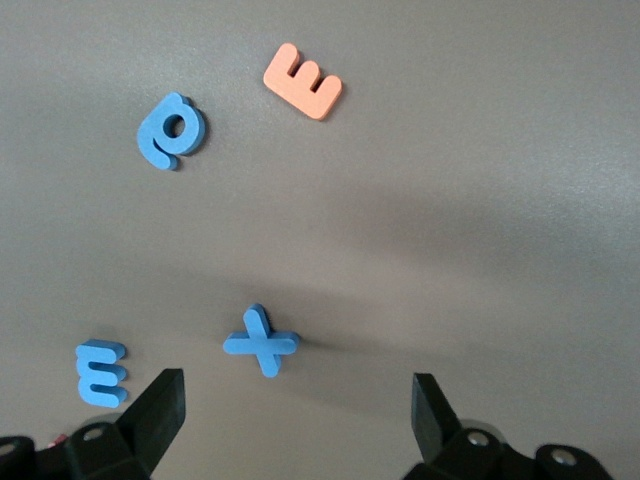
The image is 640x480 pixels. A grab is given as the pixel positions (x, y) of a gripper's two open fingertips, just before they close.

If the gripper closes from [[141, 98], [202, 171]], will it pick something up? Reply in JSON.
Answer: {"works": true}

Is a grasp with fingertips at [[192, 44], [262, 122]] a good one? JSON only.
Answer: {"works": false, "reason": "misses"}

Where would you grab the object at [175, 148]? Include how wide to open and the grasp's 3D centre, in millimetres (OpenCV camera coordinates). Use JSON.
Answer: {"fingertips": [[140, 94], [206, 172]], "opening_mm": 47, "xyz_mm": [-72, -53, 185]}

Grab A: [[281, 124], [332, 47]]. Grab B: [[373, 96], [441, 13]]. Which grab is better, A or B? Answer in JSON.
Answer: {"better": "A", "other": "misses"}

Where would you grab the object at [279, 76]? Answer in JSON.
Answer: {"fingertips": [[278, 125], [331, 42]]}

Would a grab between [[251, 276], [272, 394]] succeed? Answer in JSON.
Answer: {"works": true}

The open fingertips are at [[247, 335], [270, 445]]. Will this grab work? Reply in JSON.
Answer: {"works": false, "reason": "finger_hits_object"}

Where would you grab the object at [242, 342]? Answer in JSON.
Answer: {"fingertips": [[221, 309], [305, 368]]}

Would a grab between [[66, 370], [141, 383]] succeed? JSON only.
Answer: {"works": true}

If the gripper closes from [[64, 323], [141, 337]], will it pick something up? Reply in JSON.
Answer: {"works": false, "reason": "slips"}

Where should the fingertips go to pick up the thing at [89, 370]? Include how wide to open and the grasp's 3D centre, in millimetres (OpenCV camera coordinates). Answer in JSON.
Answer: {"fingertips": [[65, 366], [142, 376]], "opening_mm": 47, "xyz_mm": [-125, 73, 219]}

